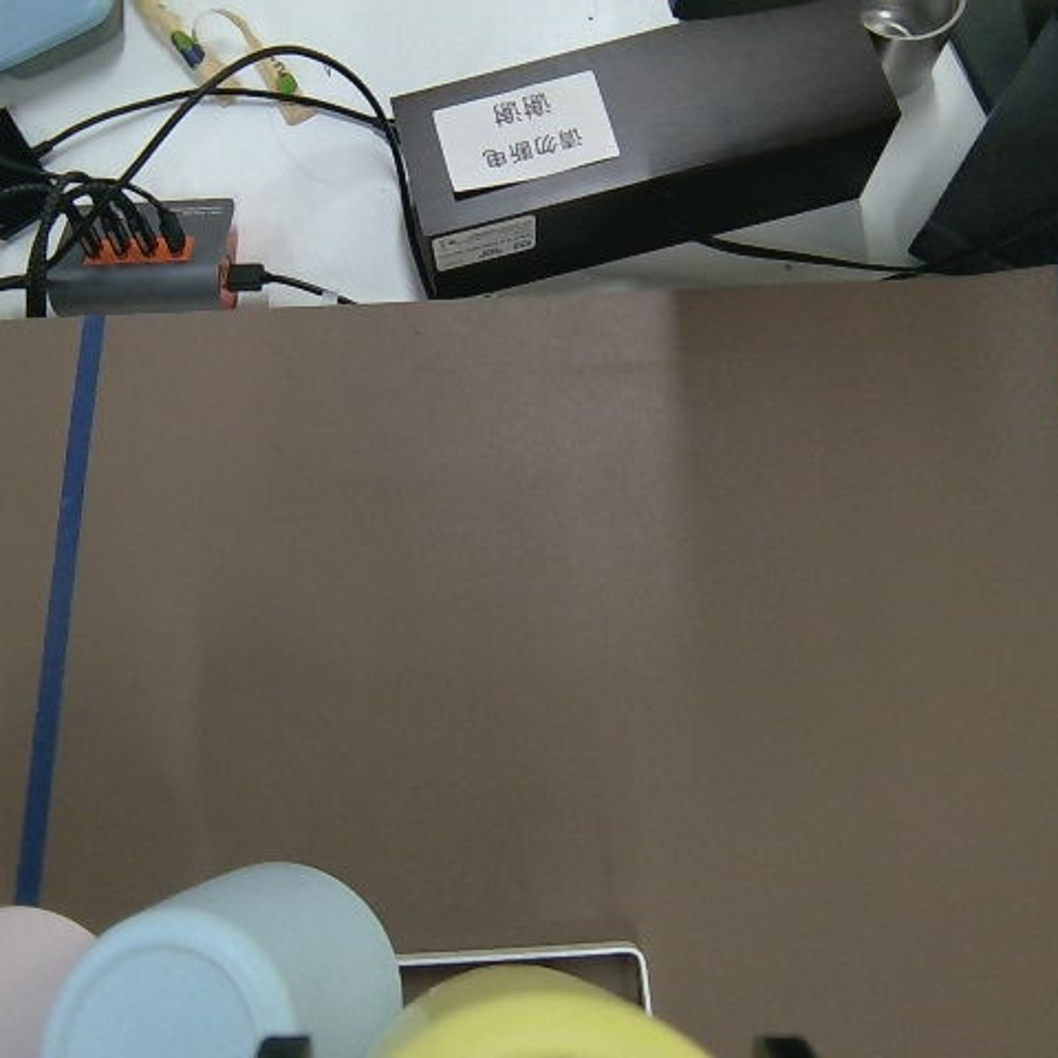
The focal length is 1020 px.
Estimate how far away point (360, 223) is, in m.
0.555
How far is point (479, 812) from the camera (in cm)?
37.4
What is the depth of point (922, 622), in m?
0.374
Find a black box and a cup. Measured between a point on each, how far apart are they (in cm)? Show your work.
Black box: pixel (752, 120), depth ≈ 47.3 cm
Cup: pixel (913, 45), depth ≈ 48.9 cm
Gap across the image ≈ 9.3 cm
Depth gap = 48.9 - 47.3 = 1.6 cm
Total distance = sqrt(gap across the image^2 + depth gap^2) = sqrt(9.3^2 + 1.6^2) = 9.4 cm
